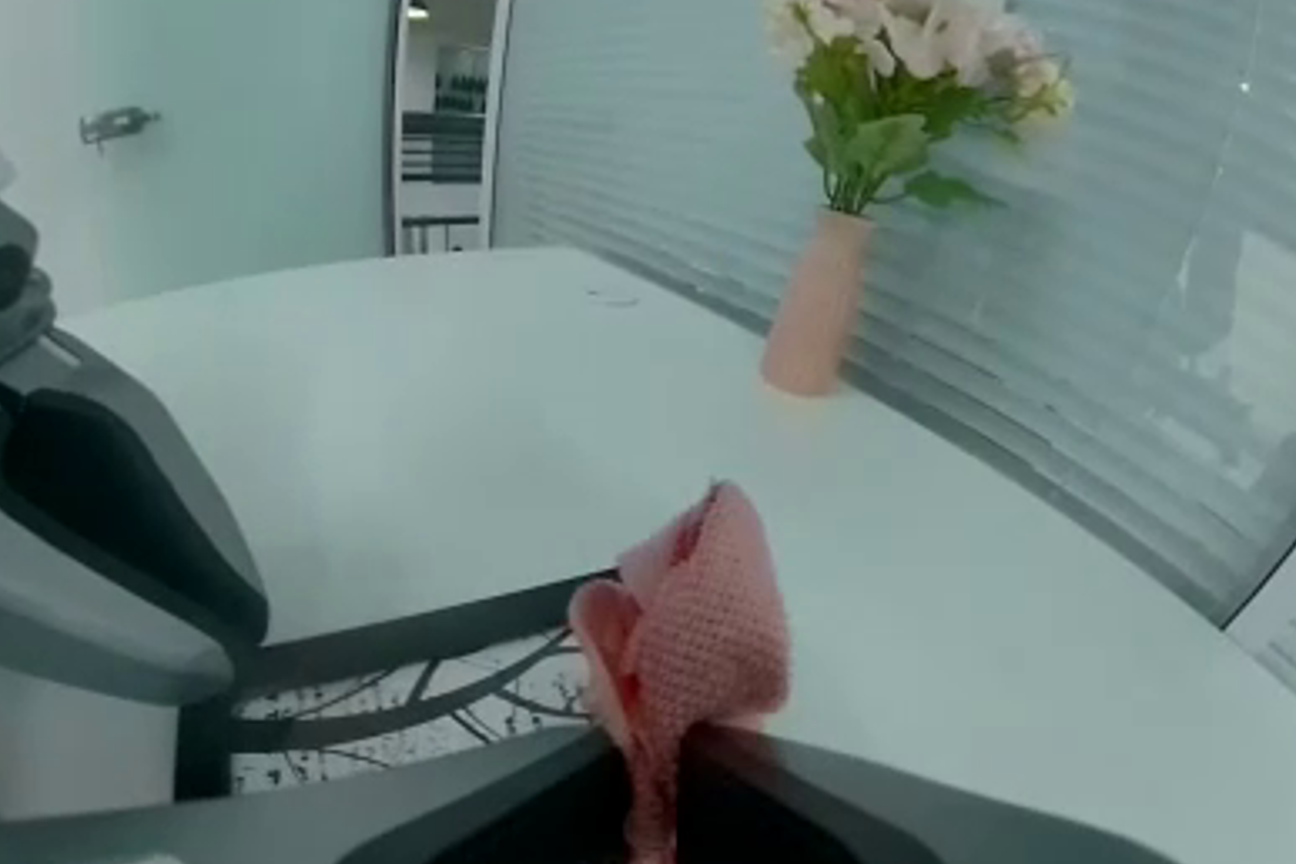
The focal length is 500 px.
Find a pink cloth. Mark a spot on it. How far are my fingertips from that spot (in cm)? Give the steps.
Where the fingertips would meet: pixel (621, 712), depth ≈ 10.7 cm
Pink cloth: pixel (691, 637), depth ≈ 10.3 cm
Forward = object depth − fingertip depth = 10.3 − 10.7 = -0.4 cm
Right of the fingertips ≈ 1.5 cm
Down from the fingertips ≈ -1.9 cm
Distance = √(forward² + right² + down²) = √((-0.4)² + 1.5² + (-1.9)²) = 2.5 cm
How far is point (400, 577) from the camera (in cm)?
17.3
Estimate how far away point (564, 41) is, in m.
0.558
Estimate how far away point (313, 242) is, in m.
1.317
